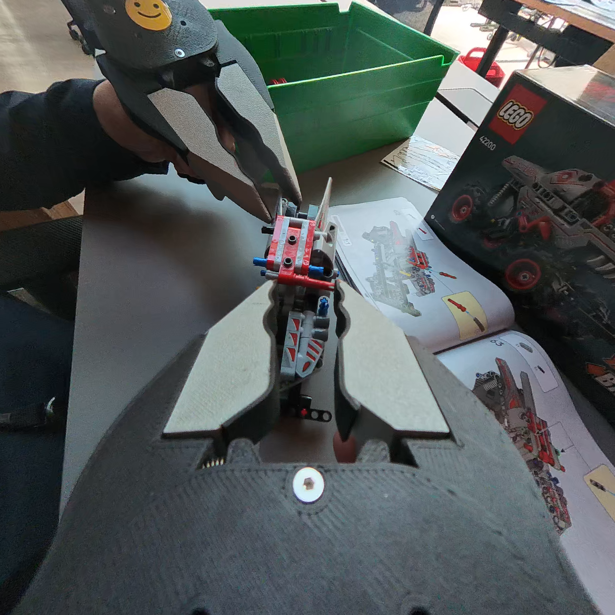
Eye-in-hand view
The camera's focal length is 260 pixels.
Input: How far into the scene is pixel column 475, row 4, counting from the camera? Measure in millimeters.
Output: 3657 mm
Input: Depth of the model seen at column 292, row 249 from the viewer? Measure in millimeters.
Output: 150 mm
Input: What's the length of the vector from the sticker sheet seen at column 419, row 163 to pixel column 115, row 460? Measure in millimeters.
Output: 450 mm
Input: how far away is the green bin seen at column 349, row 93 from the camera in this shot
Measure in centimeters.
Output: 27.6 cm
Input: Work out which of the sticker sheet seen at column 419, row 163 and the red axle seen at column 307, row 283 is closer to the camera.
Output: the red axle
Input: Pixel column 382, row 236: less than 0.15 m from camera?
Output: no
